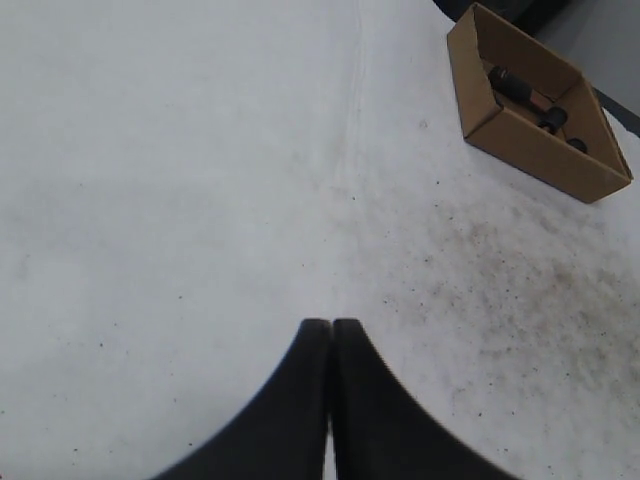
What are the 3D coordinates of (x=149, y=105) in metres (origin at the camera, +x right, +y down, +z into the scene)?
(-0.086, -0.057, 0.248)

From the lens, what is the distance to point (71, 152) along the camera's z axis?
0.697ft

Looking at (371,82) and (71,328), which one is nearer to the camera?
(71,328)

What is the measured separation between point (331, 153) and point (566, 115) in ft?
0.99

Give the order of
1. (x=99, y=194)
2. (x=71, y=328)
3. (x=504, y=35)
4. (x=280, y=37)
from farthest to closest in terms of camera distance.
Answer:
1. (x=504, y=35)
2. (x=280, y=37)
3. (x=99, y=194)
4. (x=71, y=328)

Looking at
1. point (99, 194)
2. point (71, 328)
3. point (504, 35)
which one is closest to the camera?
point (71, 328)

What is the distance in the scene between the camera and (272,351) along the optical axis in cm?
21.3

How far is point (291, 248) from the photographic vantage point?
24.8 centimetres

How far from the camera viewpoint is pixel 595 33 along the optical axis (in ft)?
3.92

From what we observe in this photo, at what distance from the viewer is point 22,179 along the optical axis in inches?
7.70

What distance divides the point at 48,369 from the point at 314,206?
14.9cm

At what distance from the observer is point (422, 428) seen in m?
0.07

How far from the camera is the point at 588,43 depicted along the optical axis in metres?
1.21

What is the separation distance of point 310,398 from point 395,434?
16mm

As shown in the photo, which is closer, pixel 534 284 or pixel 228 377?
pixel 228 377

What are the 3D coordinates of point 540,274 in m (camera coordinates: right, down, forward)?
(0.157, 0.040, 0.355)

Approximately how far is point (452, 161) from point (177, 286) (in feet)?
0.80

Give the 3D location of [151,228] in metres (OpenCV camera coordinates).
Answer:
(-0.073, 0.004, 0.213)

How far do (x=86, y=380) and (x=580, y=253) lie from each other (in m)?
0.37

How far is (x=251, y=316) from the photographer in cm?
21.6

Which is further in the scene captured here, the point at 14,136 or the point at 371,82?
the point at 371,82

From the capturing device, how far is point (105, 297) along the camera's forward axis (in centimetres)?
18.9

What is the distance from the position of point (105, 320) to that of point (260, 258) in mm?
74
